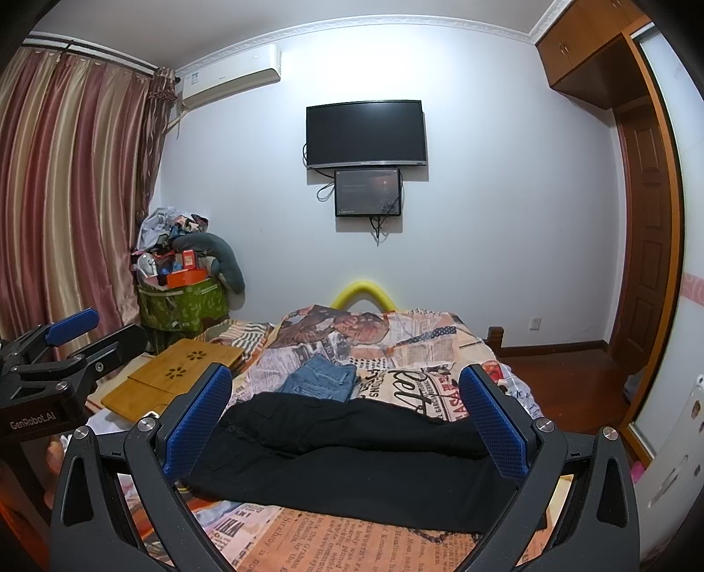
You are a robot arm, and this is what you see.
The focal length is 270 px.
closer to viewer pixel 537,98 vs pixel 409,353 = pixel 409,353
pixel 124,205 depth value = 1.39 metres
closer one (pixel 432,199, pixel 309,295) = pixel 432,199
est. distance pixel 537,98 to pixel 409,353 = 1.96 metres
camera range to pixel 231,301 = 1.88 metres
